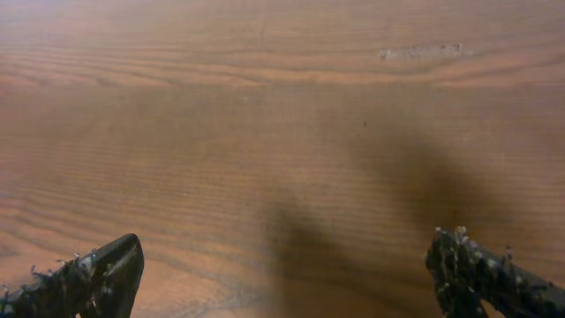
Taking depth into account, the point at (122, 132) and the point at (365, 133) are 9 in apart.
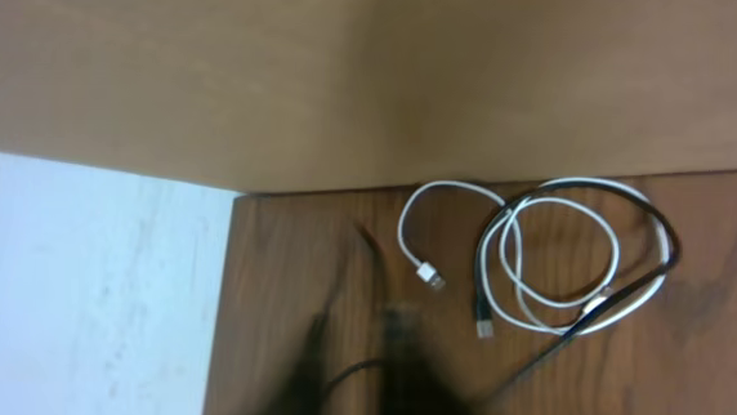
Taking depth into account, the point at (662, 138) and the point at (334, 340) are 14 in apart.
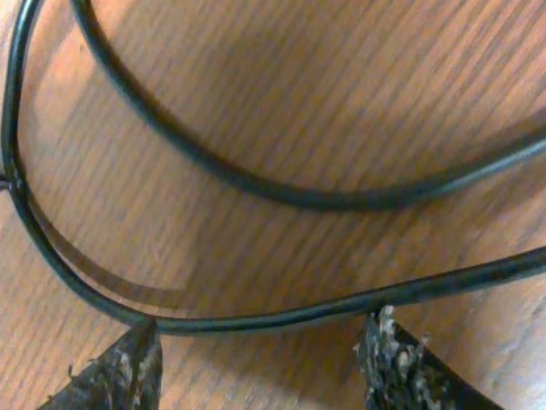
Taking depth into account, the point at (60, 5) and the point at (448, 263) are 5 in apart.
